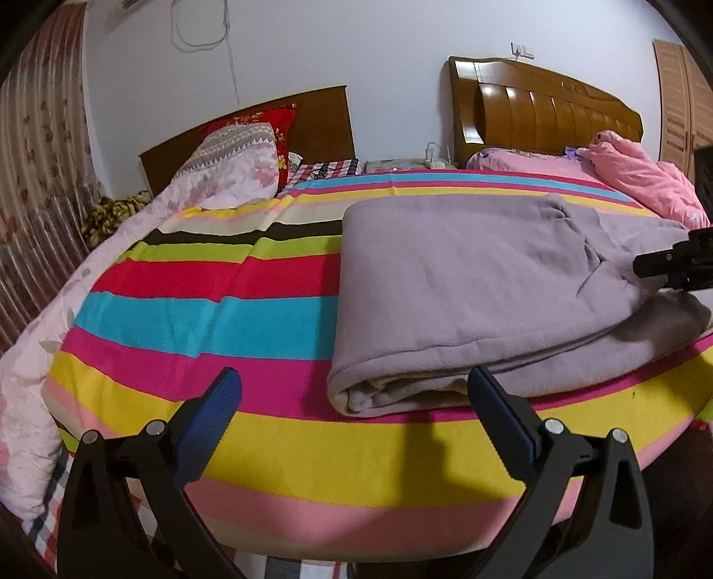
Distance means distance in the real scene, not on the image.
Prompt: What's the distance between the spot at pixel 357,144 and the spot at pixel 368,182? Round it.
Response: They're about 117 centimeters apart.

Prompt: Estimate how far from the lens the spot at pixel 360,130 is. Round it.
Response: Somewhere near 139 centimeters.

Prompt: For the spot at pixel 441,312 and the spot at pixel 457,156, which is farther from the camera?
Response: That would be the spot at pixel 457,156.

Prompt: Along the viewing direction, how far away is the spot at pixel 311,345? Round it.
Response: It's 18 centimeters away.

